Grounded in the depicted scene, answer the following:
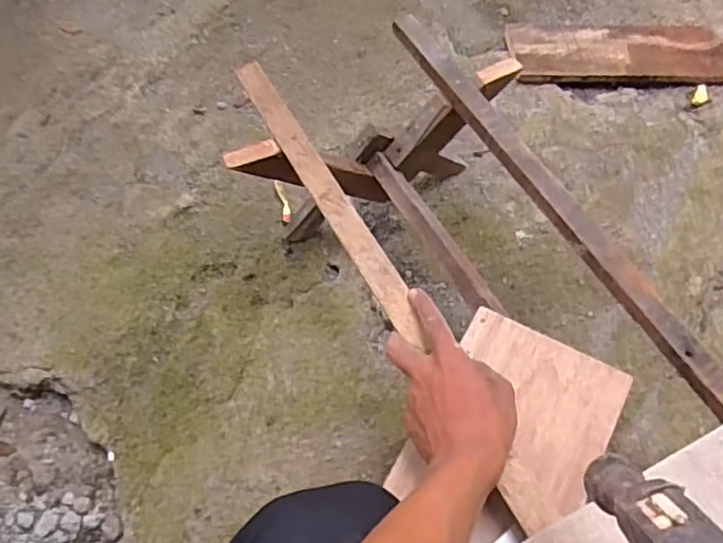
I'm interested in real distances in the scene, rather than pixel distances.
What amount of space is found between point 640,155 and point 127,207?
0.707m

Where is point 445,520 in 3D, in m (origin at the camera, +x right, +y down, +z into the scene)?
(0.047, 0.138, 0.349)

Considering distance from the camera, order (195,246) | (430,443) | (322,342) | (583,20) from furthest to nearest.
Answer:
(583,20), (195,246), (322,342), (430,443)

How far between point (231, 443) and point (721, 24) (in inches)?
38.85

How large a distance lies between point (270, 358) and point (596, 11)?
79.8 centimetres

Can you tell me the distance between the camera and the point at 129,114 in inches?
36.52

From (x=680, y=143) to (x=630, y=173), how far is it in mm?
98

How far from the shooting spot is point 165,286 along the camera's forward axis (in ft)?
2.595

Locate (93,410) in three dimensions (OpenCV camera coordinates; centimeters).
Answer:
(-30.6, 15.8, 72.1)

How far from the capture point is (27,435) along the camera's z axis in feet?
2.401

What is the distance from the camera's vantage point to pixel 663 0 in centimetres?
106.2

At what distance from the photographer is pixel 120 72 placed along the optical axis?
976 millimetres

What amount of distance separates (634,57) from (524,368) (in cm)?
61.9

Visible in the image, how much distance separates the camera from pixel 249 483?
667 mm

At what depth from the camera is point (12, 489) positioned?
70.3cm

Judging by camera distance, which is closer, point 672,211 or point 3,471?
point 3,471

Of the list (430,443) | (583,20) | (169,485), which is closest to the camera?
(430,443)

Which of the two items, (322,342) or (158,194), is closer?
(322,342)

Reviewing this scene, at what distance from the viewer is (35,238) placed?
2.706ft

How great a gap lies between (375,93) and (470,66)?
0.164 metres

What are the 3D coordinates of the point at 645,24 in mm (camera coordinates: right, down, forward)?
(461, -400, 1016)

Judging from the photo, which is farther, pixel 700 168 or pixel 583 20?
pixel 583 20

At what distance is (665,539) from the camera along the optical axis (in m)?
0.280
